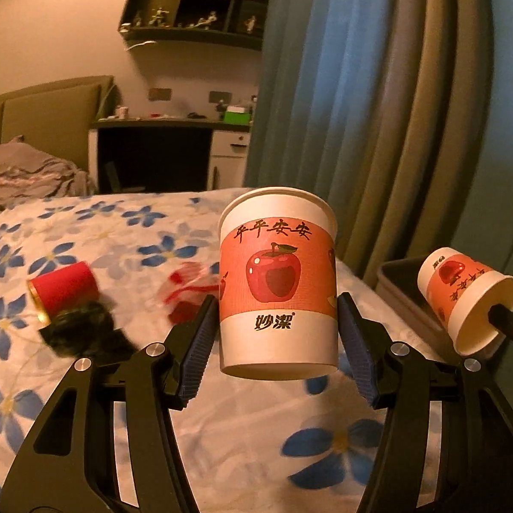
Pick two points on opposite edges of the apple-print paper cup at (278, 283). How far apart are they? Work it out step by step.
Real size: about 5.2 cm
Edges: (219, 284), (335, 283)
Size in pixels = sqrt((335 - 219)^2 + (284 - 283)^2) = 116 px
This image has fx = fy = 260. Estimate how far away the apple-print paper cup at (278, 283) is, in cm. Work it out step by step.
Depth = focal length * real size / size in pixels = 260 * 5.2 / 116 = 11.7 cm
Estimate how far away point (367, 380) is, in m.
0.07
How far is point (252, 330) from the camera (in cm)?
9.5
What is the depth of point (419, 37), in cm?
39.8
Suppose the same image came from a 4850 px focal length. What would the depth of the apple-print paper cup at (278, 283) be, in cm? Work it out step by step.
Depth = focal length * real size / size in pixels = 4850 * 5.2 / 116 = 217.4 cm
